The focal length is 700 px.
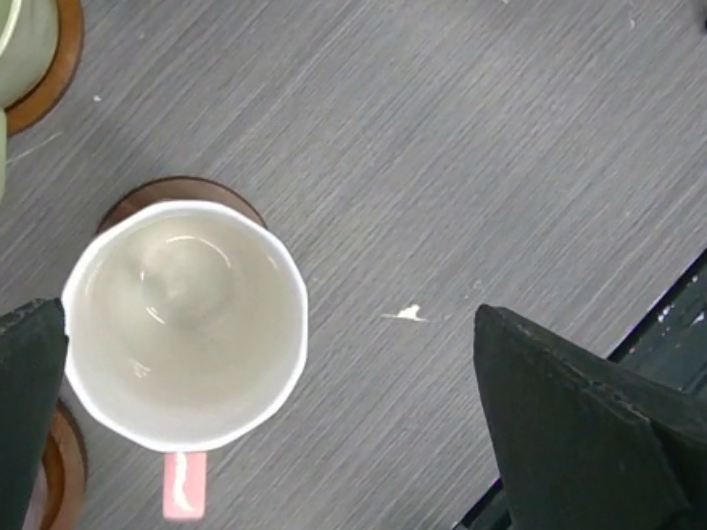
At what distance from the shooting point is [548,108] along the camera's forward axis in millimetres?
370

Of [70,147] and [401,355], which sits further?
[401,355]

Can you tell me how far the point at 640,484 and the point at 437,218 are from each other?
0.28m

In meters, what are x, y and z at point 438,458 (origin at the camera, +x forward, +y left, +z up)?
(0.380, -0.044, -0.102)

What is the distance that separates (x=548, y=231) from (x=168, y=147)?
0.20 metres

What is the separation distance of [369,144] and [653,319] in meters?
0.18

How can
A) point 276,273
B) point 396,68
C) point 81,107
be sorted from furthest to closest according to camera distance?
point 396,68
point 81,107
point 276,273

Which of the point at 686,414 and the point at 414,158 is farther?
the point at 414,158

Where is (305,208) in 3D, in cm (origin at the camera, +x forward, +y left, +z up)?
(34.7, 2.5, 2.8)

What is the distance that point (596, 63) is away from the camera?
37.3cm

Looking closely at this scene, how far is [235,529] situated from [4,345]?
0.28m

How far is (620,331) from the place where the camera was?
0.40 m

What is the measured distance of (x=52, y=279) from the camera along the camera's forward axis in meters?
0.32

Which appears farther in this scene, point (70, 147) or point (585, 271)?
point (585, 271)

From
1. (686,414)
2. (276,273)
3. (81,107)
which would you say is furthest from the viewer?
(81,107)

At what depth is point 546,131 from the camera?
37.1cm

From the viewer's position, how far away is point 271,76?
0.34 m

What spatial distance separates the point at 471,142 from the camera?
0.36 meters

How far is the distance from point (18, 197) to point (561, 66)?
0.921ft

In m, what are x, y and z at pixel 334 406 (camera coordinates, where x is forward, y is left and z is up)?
(0.363, 0.011, -0.073)

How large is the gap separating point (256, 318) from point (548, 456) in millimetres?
187

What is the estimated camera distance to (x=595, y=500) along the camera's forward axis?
9.8cm

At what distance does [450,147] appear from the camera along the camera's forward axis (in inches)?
14.19
